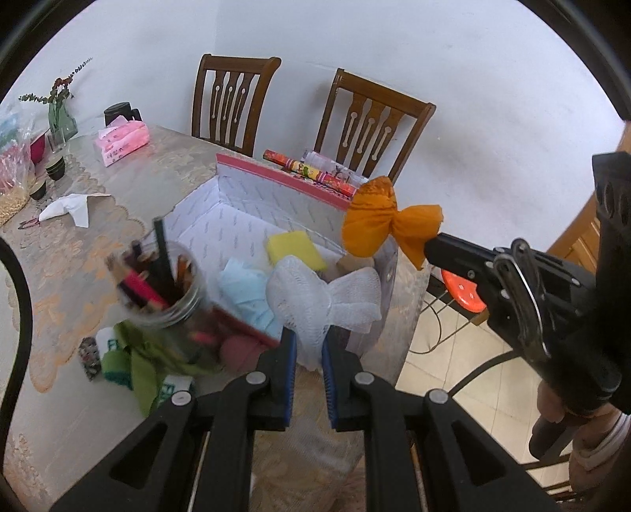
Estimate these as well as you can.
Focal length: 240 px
Query: Determine whether the surface at (358, 247) or the surface at (420, 82) is closer to the camera.
Result: the surface at (358, 247)
Query: Estimate, in the real 3D scene, the distance from the surface at (358, 247) to the surface at (478, 143).
Result: 98.3 centimetres
Query: Of the surface at (488, 206) and the surface at (478, 143), which lies nearer to the camera?
Result: the surface at (478, 143)
Query: Compute the depth of the surface at (449, 356) in camera coordinates.
Result: 108.6 centimetres
Query: Nearer to camera: the surface at (438, 175), or the surface at (301, 400)?
Result: the surface at (301, 400)
